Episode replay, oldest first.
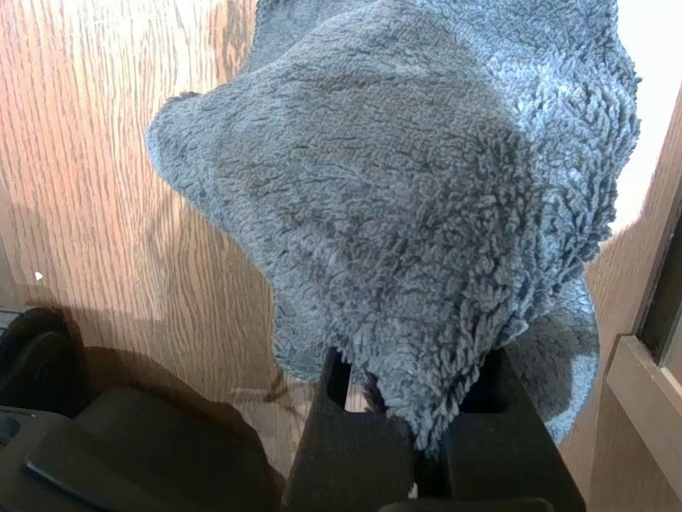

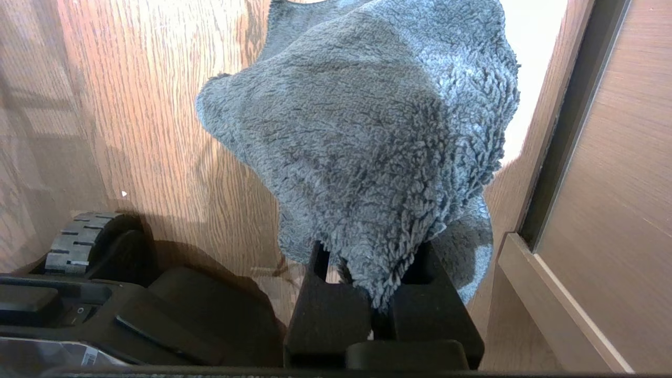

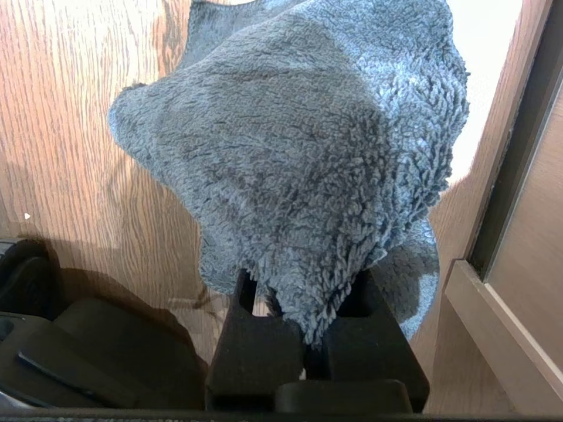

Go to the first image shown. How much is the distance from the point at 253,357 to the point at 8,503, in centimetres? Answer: 26.3 cm
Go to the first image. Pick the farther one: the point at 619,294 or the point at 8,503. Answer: the point at 619,294
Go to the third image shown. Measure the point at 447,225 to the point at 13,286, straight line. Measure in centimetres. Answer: 54.8 cm
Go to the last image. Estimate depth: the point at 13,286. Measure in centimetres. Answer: 41.8 cm
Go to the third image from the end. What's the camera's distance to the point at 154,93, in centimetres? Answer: 43.6 cm
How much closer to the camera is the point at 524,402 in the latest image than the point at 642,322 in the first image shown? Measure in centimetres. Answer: 12.5 cm
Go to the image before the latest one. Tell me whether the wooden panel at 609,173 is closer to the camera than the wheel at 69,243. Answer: yes
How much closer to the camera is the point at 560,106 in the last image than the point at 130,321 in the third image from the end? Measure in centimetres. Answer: 16.1 cm
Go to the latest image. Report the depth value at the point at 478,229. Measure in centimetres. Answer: 50.5 cm
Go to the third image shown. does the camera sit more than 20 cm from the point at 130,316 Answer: yes
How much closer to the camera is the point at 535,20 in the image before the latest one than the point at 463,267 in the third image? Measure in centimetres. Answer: 11.4 cm
